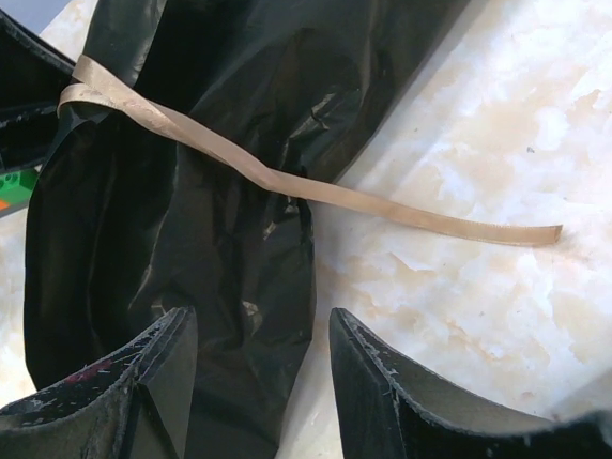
Quick one: lateral offset from the jaws to the tan ribbon?
It comes to 2.7 in to the left.
What's the depth to the tan ribbon?
7.8 in from the camera.
